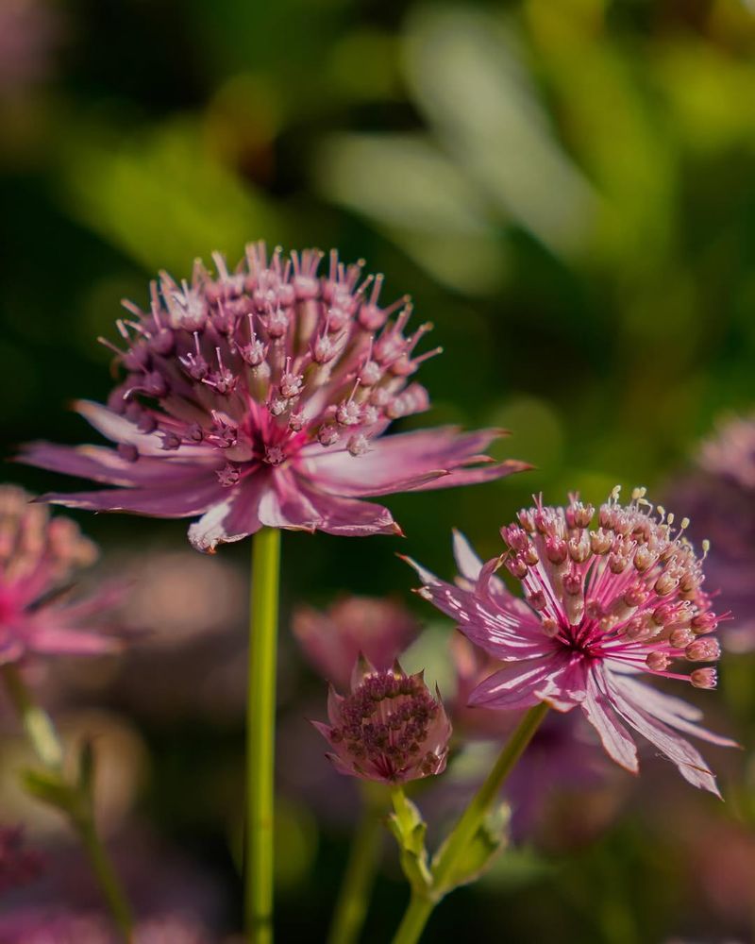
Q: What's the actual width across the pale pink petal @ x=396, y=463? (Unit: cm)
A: around 0.4 centimeters
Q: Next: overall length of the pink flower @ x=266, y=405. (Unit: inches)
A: around 1.3 inches
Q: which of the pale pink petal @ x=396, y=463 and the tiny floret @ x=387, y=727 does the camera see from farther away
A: the pale pink petal
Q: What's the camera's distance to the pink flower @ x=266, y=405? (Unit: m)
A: around 0.124 meters
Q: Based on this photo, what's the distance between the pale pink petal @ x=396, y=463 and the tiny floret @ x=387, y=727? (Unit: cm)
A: around 2.7 centimeters
